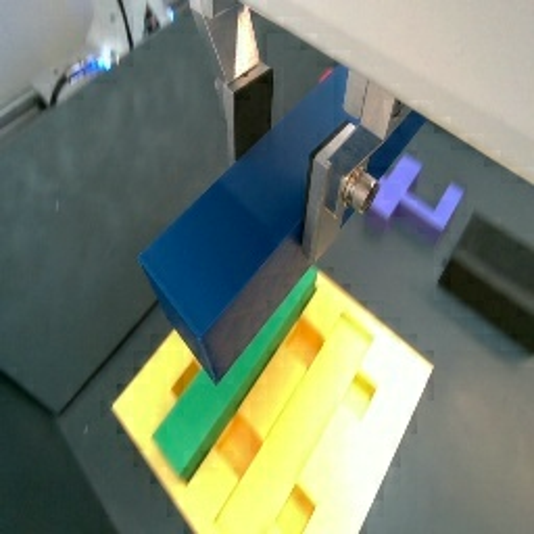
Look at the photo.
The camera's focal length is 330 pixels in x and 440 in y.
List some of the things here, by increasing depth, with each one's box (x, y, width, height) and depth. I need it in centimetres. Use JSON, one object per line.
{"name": "green block", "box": [154, 267, 163, 213], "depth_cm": 29.1}
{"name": "black block", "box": [440, 215, 94, 135], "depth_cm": 42.9}
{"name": "purple plastic part", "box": [369, 156, 94, 82], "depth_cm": 46.0}

